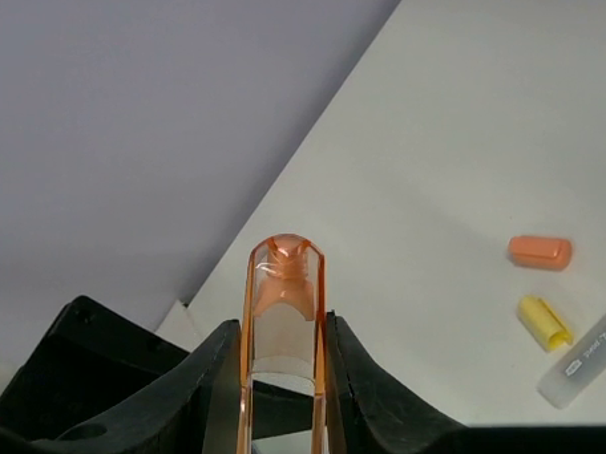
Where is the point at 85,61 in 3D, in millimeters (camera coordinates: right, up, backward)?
(-235, 178, -578)

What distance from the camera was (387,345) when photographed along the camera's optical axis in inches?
19.00

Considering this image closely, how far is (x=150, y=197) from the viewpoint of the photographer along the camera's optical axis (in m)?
0.681

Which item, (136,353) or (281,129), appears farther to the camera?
(281,129)

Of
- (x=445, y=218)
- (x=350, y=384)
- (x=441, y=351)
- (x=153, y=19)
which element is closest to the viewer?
(x=350, y=384)

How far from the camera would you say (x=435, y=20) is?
2.087 feet

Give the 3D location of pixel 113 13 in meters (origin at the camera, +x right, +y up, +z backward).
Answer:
(-0.202, 0.226, -0.571)

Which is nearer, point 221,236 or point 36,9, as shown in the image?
point 36,9

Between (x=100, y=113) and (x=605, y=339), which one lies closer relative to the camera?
(x=605, y=339)

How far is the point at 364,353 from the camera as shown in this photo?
4.38 inches

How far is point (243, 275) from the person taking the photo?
68.5 centimetres

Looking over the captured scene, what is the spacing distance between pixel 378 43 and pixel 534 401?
494 millimetres

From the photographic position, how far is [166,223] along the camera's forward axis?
707 millimetres

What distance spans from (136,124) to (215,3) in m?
0.167

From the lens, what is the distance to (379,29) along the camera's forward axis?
28.61 inches

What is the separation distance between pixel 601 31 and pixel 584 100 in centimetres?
7.1

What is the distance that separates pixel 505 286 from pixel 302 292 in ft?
1.092

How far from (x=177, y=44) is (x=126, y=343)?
47.3cm

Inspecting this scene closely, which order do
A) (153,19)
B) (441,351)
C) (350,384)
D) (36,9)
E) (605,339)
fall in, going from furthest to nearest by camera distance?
1. (153,19)
2. (36,9)
3. (441,351)
4. (605,339)
5. (350,384)

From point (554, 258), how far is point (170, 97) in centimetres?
46.0

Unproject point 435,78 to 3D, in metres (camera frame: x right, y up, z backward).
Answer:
(0.147, 0.164, -0.594)

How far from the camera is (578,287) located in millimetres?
388

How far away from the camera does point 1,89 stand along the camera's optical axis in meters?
0.551
